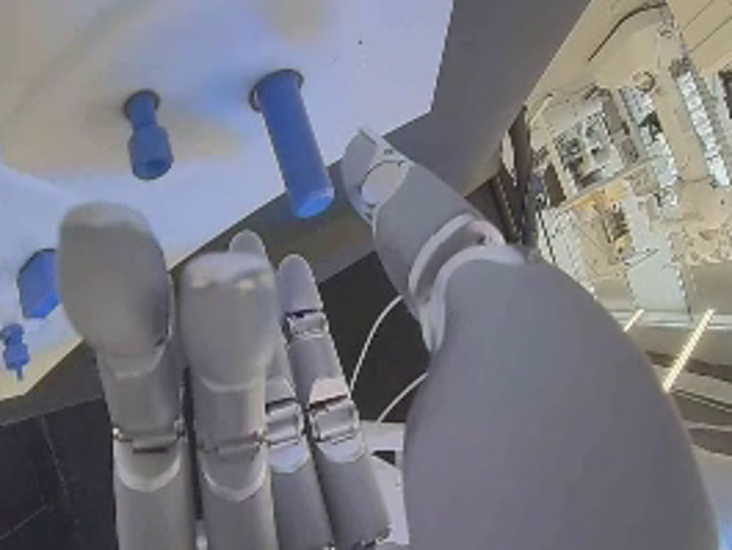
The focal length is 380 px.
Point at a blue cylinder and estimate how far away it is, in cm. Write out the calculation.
Location: (294, 145)
Edge pixels: (272, 72), (312, 213)
Size in the image = √((312 - 272)² + (213 - 72)²) = 147 px
Physical size ≈ 4.6 cm
Distance from the camera = focal length × physical size / size in the image = 380 × 4.6 / 147 = 11.9 cm
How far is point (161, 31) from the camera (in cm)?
7.6
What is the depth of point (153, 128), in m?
0.089
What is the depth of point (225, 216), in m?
0.205
